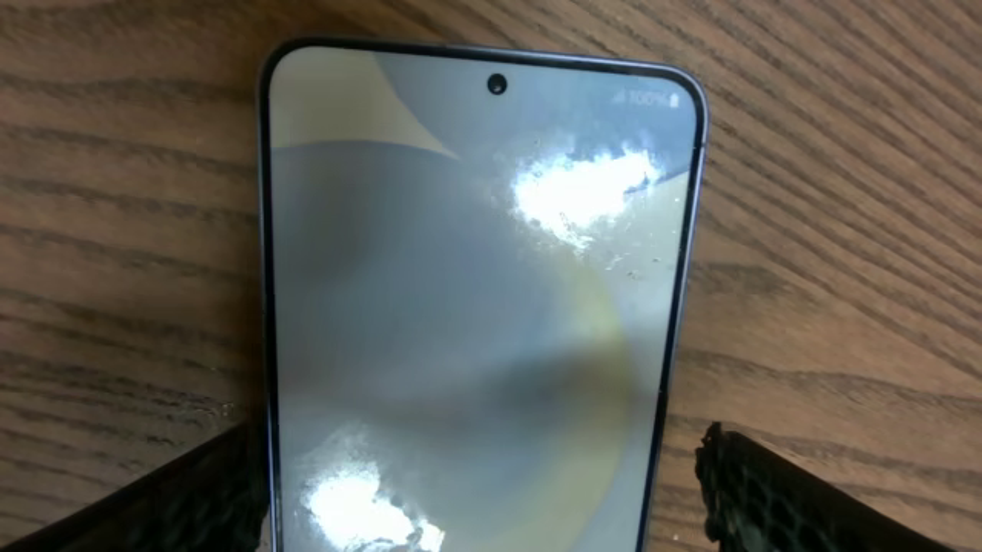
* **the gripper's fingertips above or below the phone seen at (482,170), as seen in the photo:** below
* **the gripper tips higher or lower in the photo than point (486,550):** higher
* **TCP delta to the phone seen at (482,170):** left: 0 inches, up: 2 inches, forward: 1 inch
